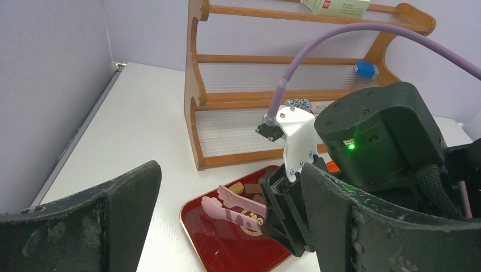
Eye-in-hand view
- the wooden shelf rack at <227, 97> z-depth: 444 mm
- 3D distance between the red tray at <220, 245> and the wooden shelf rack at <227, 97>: 259 mm
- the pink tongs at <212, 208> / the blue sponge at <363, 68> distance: 484 mm
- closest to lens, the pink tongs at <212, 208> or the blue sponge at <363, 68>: the pink tongs
